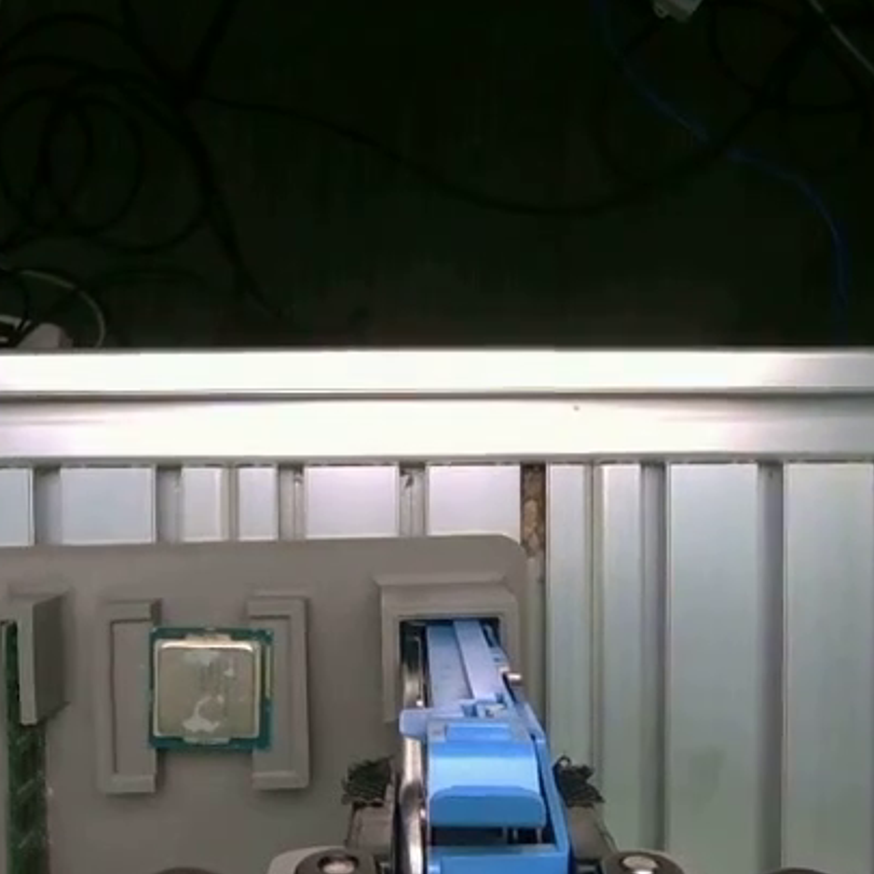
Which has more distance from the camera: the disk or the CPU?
The CPU.
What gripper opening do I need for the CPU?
3.7 cm.
